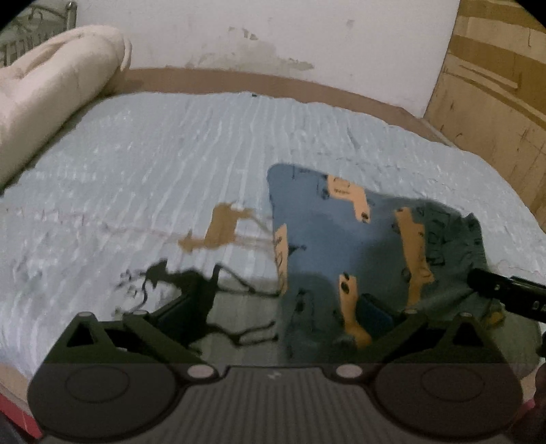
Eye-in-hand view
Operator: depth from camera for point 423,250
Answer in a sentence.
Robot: In this image, the depth of point 423,250 is roughly 184 mm.
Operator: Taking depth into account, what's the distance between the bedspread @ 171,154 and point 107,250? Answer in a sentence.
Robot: The distance of the bedspread @ 171,154 from point 107,250 is about 178 mm.
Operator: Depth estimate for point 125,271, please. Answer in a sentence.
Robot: The camera is separated from point 125,271 by 155 mm.
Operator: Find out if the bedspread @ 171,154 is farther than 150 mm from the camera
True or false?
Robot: true
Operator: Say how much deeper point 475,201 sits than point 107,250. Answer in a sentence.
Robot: The depth of point 475,201 minus the depth of point 107,250 comes out to 215 mm.
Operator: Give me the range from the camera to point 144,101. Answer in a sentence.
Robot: The distance between the lens and point 144,101 is 448 mm.
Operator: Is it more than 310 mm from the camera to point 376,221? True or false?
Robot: false
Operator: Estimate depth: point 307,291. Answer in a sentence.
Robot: Measured from the camera, point 307,291 is 148 mm away.
